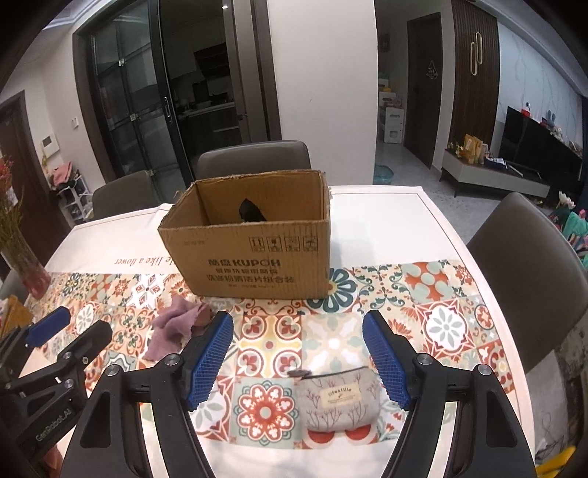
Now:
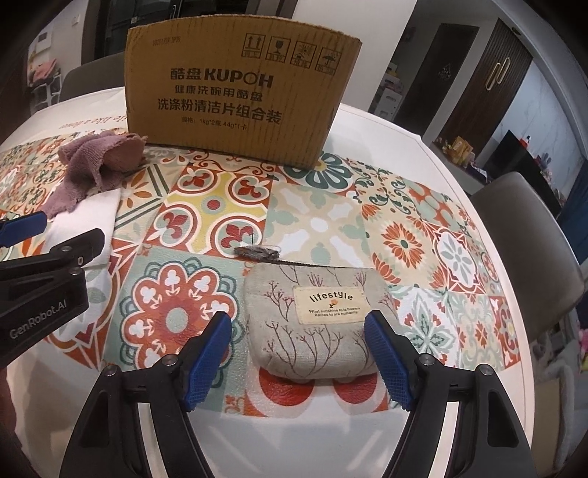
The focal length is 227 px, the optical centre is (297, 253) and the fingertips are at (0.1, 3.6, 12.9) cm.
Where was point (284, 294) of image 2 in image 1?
[315, 394]
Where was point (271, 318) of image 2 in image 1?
[308, 408]
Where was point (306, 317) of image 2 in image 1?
[326, 404]
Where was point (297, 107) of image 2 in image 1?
[302, 272]
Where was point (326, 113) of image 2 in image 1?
[322, 270]
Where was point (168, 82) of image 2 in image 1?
[209, 267]
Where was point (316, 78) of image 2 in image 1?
[307, 255]
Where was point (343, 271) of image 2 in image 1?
[347, 374]
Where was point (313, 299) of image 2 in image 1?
[330, 394]
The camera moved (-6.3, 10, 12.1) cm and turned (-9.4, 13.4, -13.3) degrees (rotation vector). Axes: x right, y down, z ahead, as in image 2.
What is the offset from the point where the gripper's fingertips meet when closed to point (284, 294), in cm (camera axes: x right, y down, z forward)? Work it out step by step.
Same point in image 1: (315, 394)
Lens distortion: too large to triangulate
Depth by eye: about 13.4 cm
Right of the camera = (x - centre x) * depth / focal length = (284 - 297) * 13.4 / 227 = -0.8 cm
Down from the camera = (y - centre y) * depth / focal length = (294 - 253) * 13.4 / 227 = 2.4 cm
Offset = (right, down, depth) - fingertips = (-0.8, 2.4, 13.4) - (0.1, 3.6, 12.9) = (-0.9, -1.2, 0.5) cm
If I closed now, would that point be between the fingertips? maybe
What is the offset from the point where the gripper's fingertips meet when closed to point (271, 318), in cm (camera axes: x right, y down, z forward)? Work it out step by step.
Same point in image 1: (308, 408)
Lens distortion: too large to triangulate
Depth by eye: about 11.4 cm
Right of the camera: about -1.4 cm
Down from the camera: about 3.4 cm
Offset = (right, down, depth) - fingertips = (-1.4, 3.4, 11.4) - (0.1, 3.6, 12.9) = (-1.5, -0.2, -1.5) cm
If I closed now, would that point be between the fingertips? yes
